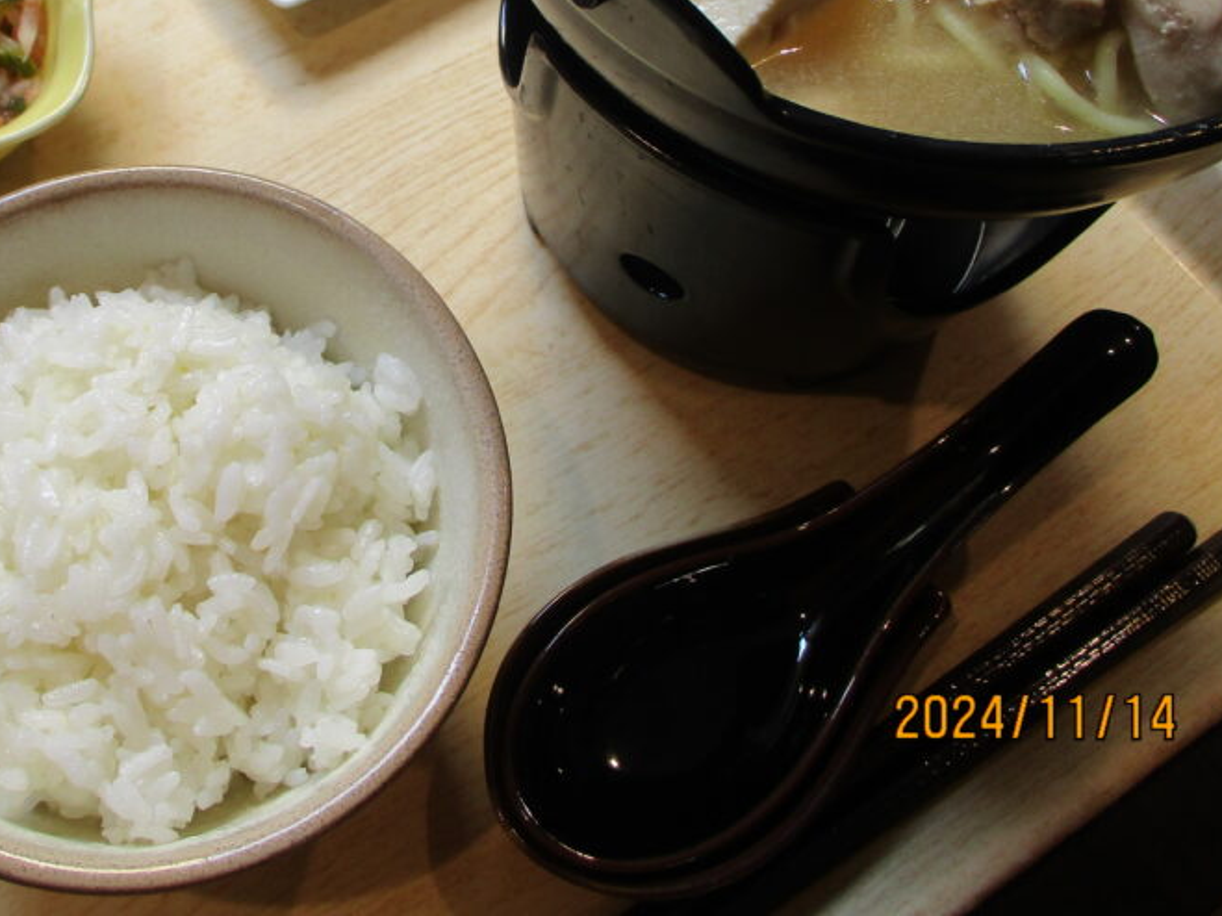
Question: what depth is the chicken piece seen at <1191, 23> at
In cm, please. Just the number.
Answer: 31.5

Question: Would you say the spot at pixel <974, 688> is behind the spot at pixel <445, 38>, depth-wise, from the camera's view?
Answer: no

Question: What depth does the camera see the black lacquer spoon at, in cm? Just the number.
Answer: 36.1

Question: Depth estimate for the spot at pixel <38, 597>, please. In cm, please. Just the number.
Answer: 34.2

Question: how far away is the black lacquer spoon seen at <764, 644> from the chicken piece seen at <1191, 23>
In cm, please. Just the number.
Answer: 13.7

Question: What is the direct line distance between the spot at pixel <229, 625> and the spot at pixel <38, 597>, in cm? Just the number.
Answer: 3.5

